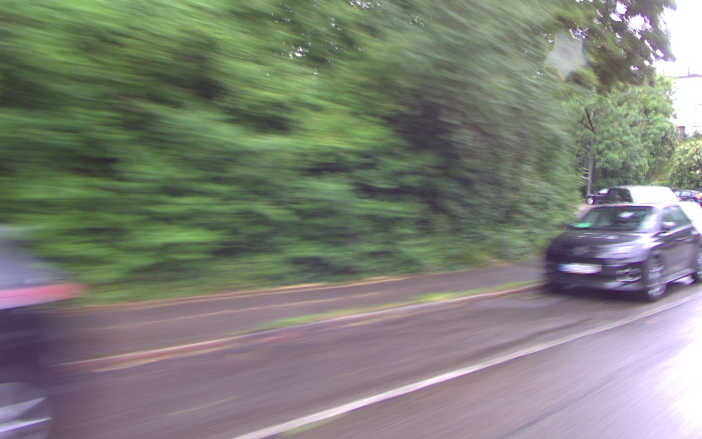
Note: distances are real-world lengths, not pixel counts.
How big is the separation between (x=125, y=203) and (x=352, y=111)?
158 inches

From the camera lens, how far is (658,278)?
7.30 meters

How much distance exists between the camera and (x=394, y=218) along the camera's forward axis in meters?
9.21

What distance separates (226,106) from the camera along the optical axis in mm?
7400

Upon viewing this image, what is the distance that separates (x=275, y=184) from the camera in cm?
741

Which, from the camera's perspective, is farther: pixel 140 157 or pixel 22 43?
pixel 140 157

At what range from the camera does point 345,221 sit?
25.9 feet

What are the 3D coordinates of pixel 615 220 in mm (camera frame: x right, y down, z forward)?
(5257, 32, 9372)

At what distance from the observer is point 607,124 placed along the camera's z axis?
39.2 m

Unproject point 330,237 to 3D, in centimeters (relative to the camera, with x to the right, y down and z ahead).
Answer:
(-32, 28, 789)

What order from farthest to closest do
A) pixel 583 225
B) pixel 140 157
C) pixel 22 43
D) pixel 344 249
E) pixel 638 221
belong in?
pixel 638 221 > pixel 583 225 > pixel 344 249 > pixel 140 157 > pixel 22 43

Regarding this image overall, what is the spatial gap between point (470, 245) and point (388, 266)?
2859 millimetres

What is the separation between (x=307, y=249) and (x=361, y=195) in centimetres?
166

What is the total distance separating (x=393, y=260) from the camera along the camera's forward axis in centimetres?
888

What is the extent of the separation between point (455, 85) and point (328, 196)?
270 centimetres

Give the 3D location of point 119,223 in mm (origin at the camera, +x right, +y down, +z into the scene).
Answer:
(-3085, 52, 6550)

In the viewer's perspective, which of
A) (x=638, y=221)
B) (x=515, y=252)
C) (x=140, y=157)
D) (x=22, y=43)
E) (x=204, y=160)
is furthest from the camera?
(x=515, y=252)

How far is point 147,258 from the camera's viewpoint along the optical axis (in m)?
6.30

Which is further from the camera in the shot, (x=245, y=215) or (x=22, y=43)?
(x=245, y=215)

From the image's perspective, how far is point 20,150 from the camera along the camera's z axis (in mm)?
5850

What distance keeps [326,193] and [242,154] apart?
1491 mm

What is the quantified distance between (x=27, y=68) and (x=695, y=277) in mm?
11212

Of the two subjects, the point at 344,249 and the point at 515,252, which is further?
the point at 515,252
